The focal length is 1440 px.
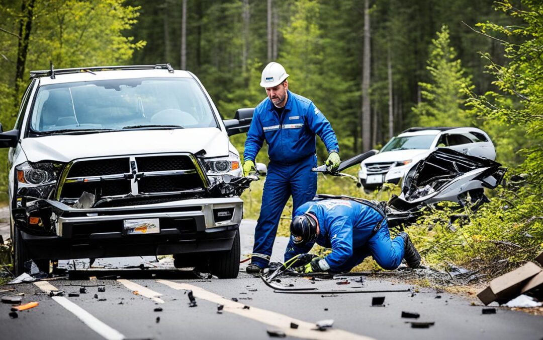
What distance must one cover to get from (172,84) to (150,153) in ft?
10.5

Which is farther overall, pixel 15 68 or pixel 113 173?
pixel 15 68

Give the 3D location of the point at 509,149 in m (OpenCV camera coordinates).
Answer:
(10.82, -0.94, 65.69)

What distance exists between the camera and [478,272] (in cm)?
1436

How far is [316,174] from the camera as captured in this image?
17.2 m

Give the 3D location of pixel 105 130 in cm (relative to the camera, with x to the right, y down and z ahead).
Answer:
(-177, -42, 1538)

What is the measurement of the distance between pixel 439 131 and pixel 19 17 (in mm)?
13211

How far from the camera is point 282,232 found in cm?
2867

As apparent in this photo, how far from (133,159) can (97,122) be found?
70.7 inches

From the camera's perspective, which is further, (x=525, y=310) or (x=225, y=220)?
(x=225, y=220)

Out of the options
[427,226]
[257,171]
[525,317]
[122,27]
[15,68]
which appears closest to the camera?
[525,317]

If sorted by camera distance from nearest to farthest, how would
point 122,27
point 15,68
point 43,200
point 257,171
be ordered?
point 43,200 → point 257,171 → point 15,68 → point 122,27

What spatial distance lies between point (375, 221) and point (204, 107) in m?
2.76

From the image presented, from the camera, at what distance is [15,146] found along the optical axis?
606 inches

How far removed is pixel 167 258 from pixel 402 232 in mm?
7414

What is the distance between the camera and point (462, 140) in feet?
138

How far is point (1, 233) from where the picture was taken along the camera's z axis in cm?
2716

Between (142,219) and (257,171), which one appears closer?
(142,219)

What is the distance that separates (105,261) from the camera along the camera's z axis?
2137 cm

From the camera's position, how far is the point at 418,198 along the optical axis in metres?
22.4

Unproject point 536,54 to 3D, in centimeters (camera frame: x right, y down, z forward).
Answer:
(301, -130, 1634)

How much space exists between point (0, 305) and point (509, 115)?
7.07 metres

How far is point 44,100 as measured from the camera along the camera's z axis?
53.0ft
